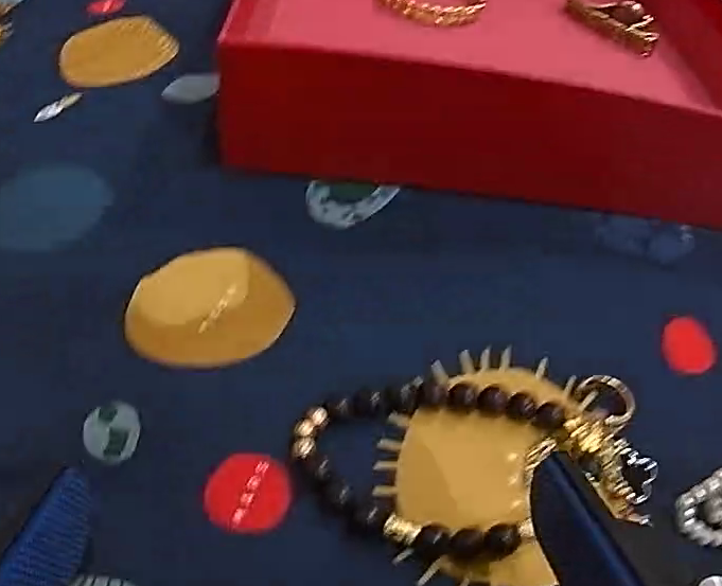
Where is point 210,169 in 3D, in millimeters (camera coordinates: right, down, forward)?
(-51, -42, 215)

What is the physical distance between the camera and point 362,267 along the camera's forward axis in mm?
193

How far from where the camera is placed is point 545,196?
0.216m

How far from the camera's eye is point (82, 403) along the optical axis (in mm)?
150

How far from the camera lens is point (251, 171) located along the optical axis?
0.214 meters

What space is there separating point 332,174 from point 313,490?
0.357 feet

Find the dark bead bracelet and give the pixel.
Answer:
[411, 455]

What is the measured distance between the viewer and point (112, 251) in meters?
0.185

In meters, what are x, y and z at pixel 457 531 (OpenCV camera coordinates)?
(0.022, 0.053, 0.138)

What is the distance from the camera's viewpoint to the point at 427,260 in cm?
19.7

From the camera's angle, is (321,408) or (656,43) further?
(656,43)

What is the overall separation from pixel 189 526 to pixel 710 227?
207mm

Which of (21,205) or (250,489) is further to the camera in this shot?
(21,205)

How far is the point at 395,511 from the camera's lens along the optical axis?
0.144 meters

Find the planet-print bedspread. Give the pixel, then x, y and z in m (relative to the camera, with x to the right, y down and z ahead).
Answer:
(115, 253), at (-0.073, -0.012, 0.184)

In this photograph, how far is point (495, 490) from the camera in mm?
151

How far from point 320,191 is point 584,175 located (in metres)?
0.089

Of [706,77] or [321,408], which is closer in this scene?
[321,408]

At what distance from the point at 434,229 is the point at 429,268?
1.8 cm
